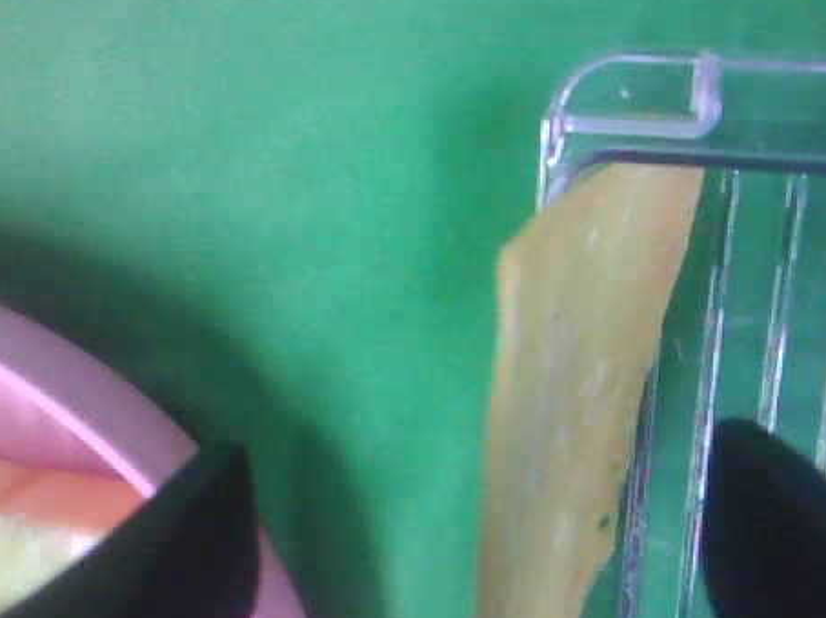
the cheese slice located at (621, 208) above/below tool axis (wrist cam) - up by 0.033 meters
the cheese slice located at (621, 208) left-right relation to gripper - right
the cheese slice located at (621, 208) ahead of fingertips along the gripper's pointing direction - 0.023 meters
